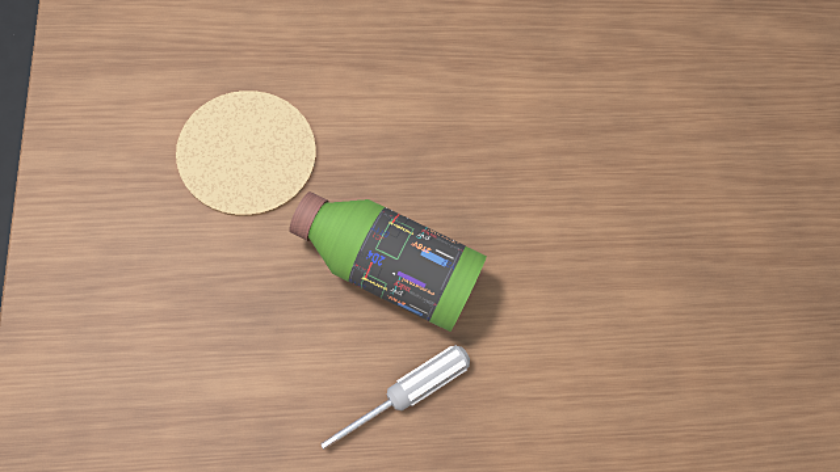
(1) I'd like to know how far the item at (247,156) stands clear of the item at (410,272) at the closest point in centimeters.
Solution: 2
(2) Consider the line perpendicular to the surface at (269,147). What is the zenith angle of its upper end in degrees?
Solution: 0
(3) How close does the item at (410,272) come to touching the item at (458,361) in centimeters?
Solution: 1
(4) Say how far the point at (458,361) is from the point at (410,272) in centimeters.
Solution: 7
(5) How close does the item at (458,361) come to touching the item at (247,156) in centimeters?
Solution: 15
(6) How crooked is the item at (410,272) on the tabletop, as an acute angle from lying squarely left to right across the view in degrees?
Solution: 26
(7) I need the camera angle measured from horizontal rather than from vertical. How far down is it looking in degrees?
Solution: 70
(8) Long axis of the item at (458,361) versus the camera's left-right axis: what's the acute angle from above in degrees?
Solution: 33
